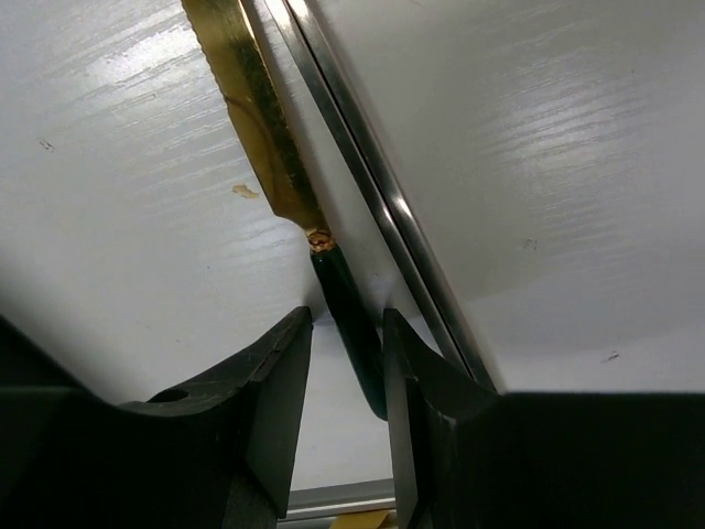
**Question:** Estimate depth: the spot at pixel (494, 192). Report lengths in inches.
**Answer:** 4.7

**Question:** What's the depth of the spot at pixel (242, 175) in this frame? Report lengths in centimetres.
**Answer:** 12.2

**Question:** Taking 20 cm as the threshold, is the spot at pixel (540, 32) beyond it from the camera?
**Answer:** nope

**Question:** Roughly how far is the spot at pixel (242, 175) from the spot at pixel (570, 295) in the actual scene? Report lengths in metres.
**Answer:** 0.108

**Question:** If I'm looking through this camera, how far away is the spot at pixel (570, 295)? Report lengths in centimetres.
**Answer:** 13.9

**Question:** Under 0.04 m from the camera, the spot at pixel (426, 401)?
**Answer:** nope

